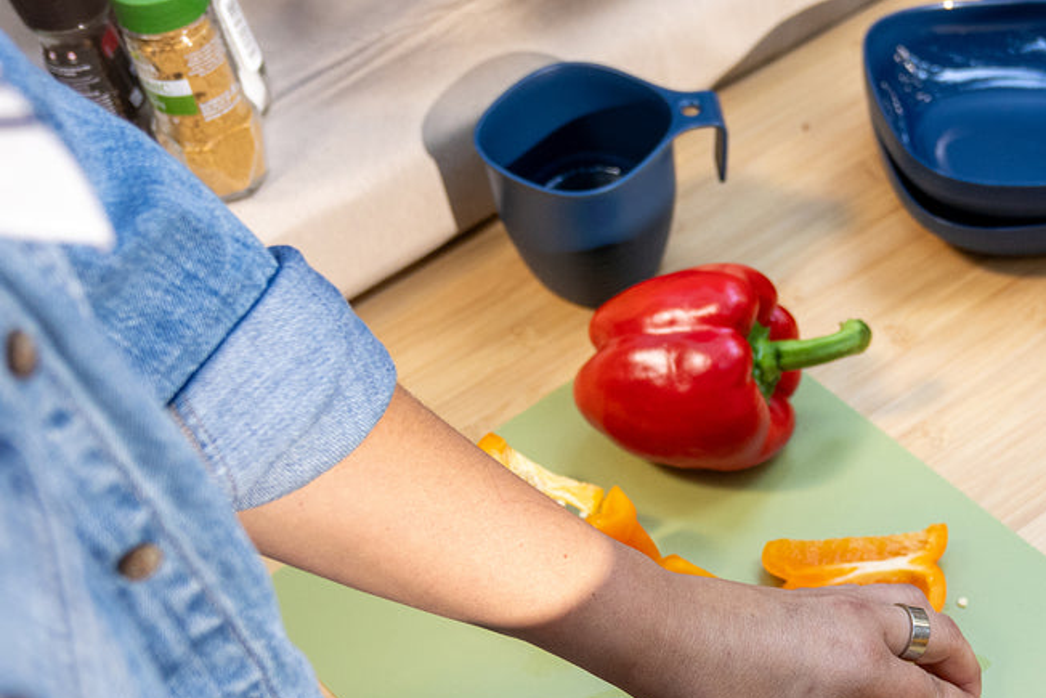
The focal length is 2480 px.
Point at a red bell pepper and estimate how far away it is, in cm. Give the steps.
Location: (700, 366)
Edge pixels: (571, 385), (870, 337)
Apparent size = √((870 − 571)² + (385 − 337)²) = 303 px
True size ≈ 12.0 cm
Depth = focal length × true size / apparent size = 2480 × 12.0 / 303 = 98.2 cm
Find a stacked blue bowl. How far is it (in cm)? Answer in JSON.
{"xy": [1040, 122], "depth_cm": 109.5}
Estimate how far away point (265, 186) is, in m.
1.06
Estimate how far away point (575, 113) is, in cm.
105.1
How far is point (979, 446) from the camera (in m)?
1.02
